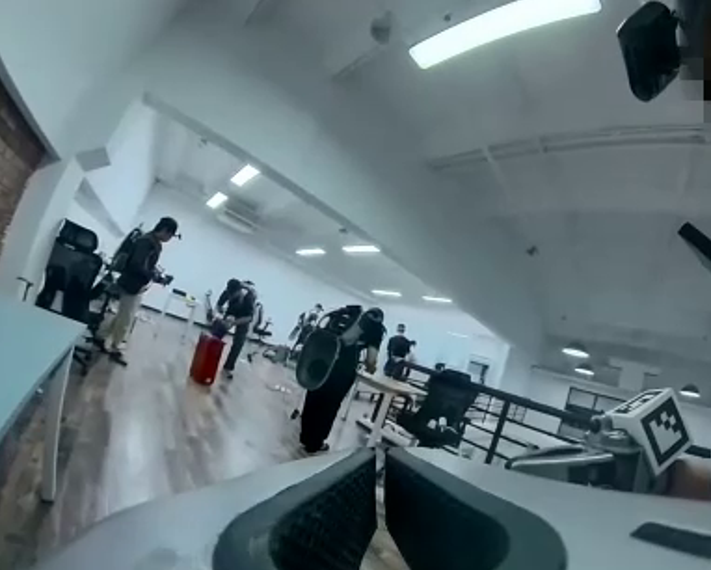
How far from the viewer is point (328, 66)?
2387 mm

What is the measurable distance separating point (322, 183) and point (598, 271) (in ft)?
14.651

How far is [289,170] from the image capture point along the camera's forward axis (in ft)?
7.874

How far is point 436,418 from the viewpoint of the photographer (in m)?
2.470

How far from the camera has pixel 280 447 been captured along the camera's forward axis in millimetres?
2094

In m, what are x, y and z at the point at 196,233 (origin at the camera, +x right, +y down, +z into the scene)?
(-3.274, -1.091, 5.441)

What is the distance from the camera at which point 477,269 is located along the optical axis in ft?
14.572

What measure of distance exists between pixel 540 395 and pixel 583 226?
335.1 centimetres

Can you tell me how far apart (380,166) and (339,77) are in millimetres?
1014

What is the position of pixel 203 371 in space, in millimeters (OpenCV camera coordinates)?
(-1766, 970, 2968)

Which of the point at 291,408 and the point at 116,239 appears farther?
the point at 116,239

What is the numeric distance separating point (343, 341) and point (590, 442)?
6.436 feet

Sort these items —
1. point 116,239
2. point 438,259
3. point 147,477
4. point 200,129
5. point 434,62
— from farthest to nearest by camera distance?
point 116,239 > point 438,259 > point 200,129 > point 434,62 > point 147,477

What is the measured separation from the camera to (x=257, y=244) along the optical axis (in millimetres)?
5841

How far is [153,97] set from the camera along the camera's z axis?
5.453ft

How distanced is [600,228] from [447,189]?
7.032ft

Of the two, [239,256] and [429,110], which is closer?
[429,110]

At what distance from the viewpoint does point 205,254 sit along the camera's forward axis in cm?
550.3

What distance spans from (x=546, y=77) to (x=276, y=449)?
3722 millimetres

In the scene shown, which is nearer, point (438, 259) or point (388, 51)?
point (388, 51)

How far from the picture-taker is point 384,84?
8.219 ft

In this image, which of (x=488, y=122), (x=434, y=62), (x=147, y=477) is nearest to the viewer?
(x=147, y=477)

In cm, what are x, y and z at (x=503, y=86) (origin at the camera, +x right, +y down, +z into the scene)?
(123.0, -174.2, 199.4)
